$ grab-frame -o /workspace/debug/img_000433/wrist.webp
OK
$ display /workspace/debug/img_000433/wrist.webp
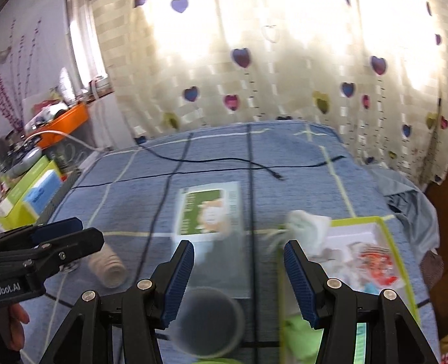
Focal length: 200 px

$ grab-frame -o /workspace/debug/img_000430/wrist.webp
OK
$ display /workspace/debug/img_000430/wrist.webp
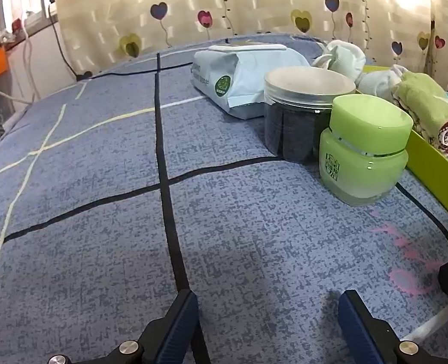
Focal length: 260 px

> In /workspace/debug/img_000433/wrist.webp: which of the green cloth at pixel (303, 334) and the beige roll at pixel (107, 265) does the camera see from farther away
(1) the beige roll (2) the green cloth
1
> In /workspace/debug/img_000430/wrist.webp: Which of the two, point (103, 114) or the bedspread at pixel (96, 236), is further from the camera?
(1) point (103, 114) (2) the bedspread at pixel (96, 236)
1
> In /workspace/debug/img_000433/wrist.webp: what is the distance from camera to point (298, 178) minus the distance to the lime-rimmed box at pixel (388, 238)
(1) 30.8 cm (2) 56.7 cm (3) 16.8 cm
3
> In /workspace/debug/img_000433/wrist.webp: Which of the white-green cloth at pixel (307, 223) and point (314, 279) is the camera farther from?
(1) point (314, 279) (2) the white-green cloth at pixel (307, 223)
2
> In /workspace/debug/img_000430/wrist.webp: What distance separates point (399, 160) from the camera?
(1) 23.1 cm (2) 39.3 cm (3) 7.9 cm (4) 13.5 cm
4
